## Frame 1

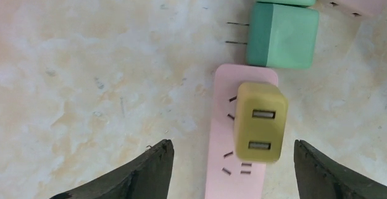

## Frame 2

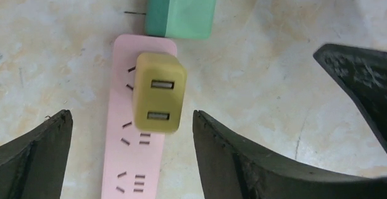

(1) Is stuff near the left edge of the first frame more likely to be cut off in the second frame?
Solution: yes
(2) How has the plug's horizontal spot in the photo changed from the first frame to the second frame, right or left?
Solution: left
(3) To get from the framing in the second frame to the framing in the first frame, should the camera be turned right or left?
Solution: left
